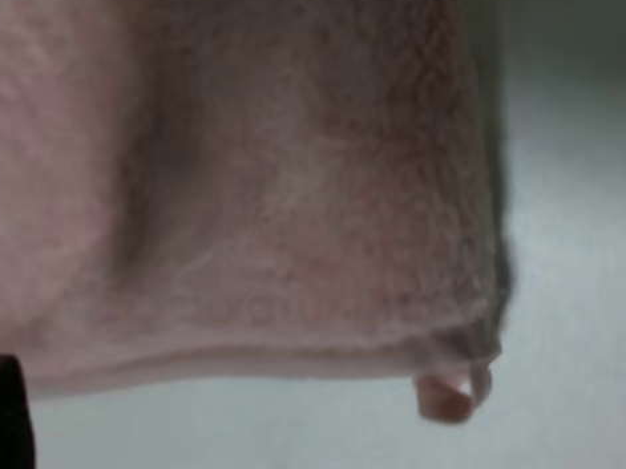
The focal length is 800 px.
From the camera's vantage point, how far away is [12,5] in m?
0.130

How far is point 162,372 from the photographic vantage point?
0.505 feet

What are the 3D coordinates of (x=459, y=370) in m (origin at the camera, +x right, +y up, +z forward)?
(0.023, -0.022, 0.130)

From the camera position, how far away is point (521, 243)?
0.410 feet

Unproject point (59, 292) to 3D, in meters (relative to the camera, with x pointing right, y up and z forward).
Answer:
(-0.047, -0.011, 0.152)

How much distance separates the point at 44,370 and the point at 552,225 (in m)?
0.101

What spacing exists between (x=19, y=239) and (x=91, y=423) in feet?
0.136

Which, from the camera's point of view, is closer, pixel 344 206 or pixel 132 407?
pixel 344 206

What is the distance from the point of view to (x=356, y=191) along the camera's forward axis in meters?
0.119

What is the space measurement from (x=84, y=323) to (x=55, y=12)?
0.058 metres

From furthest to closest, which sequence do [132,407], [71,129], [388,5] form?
1. [132,407]
2. [71,129]
3. [388,5]

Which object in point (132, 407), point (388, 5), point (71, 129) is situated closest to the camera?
point (388, 5)

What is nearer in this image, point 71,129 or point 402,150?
point 402,150

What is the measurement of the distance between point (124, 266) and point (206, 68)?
4.1cm

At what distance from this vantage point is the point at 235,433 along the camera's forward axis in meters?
0.157

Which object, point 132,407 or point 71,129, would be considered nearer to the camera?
point 71,129

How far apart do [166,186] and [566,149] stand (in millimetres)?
64

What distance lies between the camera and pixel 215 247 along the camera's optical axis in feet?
0.440

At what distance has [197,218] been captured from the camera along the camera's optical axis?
13.4 centimetres

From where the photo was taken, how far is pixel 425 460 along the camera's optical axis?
14.8 cm

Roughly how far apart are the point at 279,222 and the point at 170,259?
0.024 meters

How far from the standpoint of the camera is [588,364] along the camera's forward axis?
0.131 metres

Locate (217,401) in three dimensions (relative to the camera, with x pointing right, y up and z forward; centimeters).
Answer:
(-1.8, -3.2, 15.5)
